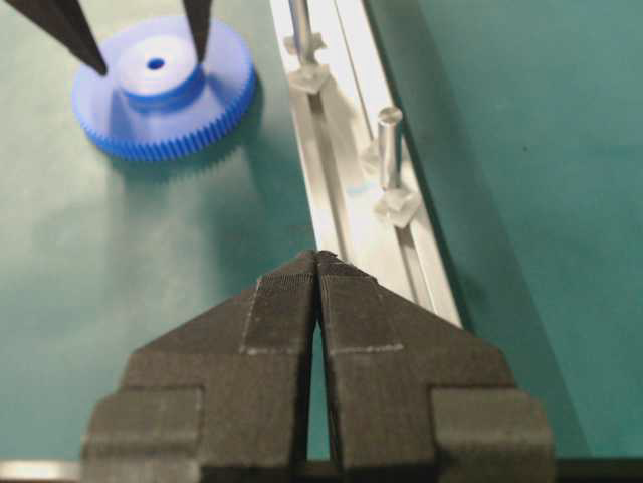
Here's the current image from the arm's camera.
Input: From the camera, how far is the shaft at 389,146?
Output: 307 mm
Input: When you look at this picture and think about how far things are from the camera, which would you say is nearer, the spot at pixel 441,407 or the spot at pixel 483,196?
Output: the spot at pixel 441,407
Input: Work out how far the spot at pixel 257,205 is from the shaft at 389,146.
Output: 99 mm
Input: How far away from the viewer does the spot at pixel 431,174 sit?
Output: 374 mm
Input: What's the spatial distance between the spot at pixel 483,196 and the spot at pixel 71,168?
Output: 249 mm
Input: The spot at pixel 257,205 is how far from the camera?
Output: 375 mm
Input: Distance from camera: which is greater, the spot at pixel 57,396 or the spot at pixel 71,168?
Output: the spot at pixel 71,168
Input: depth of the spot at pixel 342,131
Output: 368 mm
